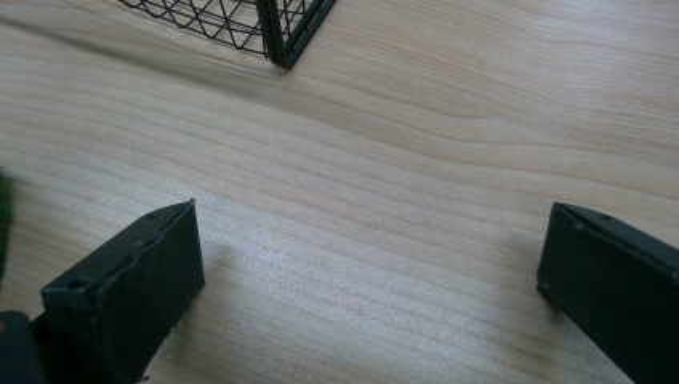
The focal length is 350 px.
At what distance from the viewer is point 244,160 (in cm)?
11.3

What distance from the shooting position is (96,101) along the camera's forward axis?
125 millimetres

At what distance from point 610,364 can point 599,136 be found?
0.07 meters

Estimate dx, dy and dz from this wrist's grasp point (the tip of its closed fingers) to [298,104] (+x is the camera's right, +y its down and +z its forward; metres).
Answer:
(-0.023, -0.037, 0.011)

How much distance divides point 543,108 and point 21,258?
0.17 m

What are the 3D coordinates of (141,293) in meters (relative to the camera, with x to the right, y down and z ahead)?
(-0.035, 0.018, 0.062)

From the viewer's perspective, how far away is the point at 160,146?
0.380ft

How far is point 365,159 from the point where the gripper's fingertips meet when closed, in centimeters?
1.7

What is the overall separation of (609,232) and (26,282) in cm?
14.2

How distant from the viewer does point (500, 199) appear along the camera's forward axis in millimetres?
106

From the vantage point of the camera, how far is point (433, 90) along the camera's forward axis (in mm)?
126

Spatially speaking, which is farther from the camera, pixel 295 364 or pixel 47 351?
pixel 295 364

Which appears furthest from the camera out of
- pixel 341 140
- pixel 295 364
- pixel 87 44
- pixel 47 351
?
pixel 87 44

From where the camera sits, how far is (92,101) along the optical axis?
125mm

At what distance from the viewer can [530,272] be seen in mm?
96

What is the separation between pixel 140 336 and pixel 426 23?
14.4 centimetres

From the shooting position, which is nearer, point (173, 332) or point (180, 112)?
point (173, 332)

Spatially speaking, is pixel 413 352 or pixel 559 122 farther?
pixel 559 122

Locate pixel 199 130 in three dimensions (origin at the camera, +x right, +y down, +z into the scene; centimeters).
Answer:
(-4.8, -2.1, 11.9)

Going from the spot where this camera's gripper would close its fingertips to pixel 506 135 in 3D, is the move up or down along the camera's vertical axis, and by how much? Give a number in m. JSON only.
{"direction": "up", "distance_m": 0.026}

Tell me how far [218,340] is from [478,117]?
106 millimetres

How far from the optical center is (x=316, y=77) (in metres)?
0.13

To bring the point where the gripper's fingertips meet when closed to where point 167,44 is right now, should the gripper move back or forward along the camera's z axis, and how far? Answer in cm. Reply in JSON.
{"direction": "forward", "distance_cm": 2.6}

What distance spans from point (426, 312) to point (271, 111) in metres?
0.08

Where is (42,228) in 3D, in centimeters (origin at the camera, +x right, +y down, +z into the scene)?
(-8.8, 1.1, 10.3)

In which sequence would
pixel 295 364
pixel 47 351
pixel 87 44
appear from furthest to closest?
1. pixel 87 44
2. pixel 295 364
3. pixel 47 351

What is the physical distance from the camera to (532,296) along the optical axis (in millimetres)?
93
